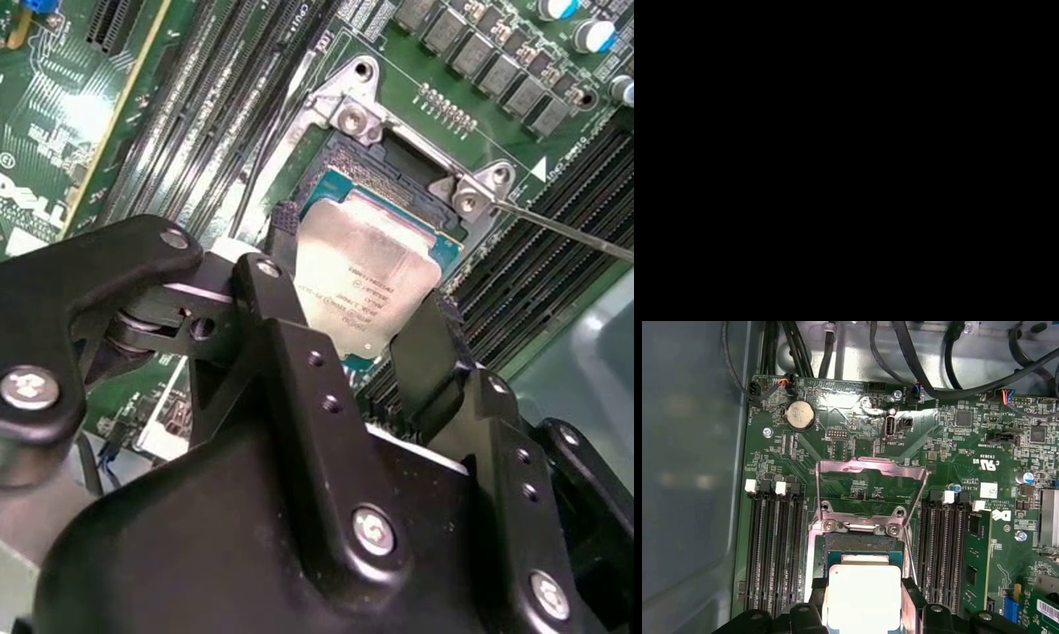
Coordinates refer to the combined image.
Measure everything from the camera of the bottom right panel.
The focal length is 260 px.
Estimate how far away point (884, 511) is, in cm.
19.2
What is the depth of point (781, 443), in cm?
19.2
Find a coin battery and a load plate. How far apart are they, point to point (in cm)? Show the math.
Coin battery: at (800, 416), depth: about 18.7 cm
Load plate: at (870, 485), depth: about 19.2 cm
Gap across the image: about 7.1 cm
Depth gap = 19.2 - 18.7 = 0.5 cm
Distance = sqrt(gap across the image^2 + depth gap^2) = sqrt(7.1^2 + 0.5^2) = 7.1 cm
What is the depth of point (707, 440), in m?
0.144
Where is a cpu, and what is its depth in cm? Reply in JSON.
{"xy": [861, 592], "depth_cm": 14.9}
